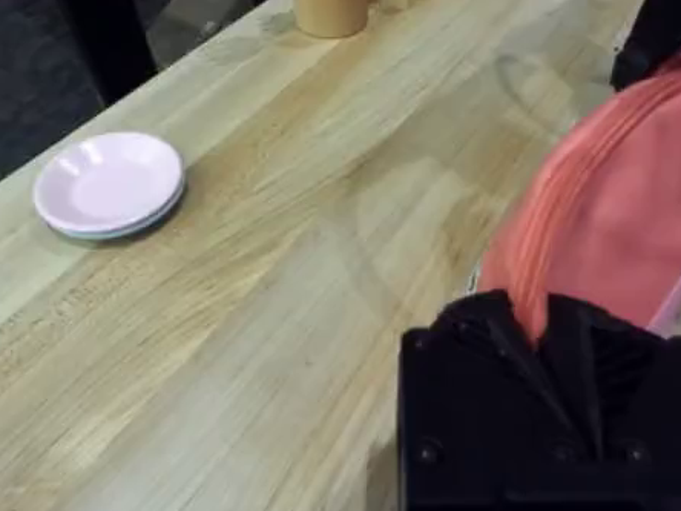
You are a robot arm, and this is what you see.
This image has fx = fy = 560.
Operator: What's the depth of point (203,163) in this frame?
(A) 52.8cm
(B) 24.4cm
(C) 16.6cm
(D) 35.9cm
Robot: (D)
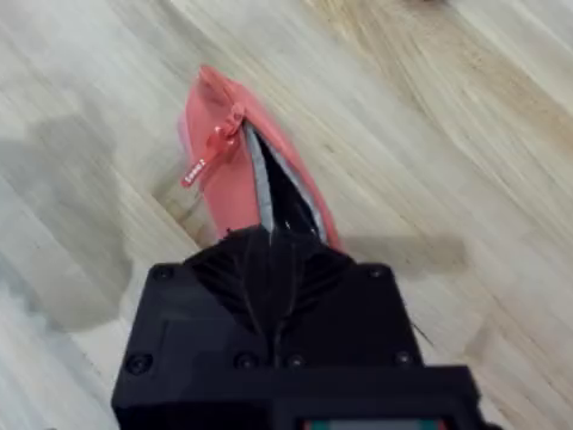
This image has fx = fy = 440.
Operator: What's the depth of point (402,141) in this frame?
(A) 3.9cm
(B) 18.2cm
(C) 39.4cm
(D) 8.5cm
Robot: (C)
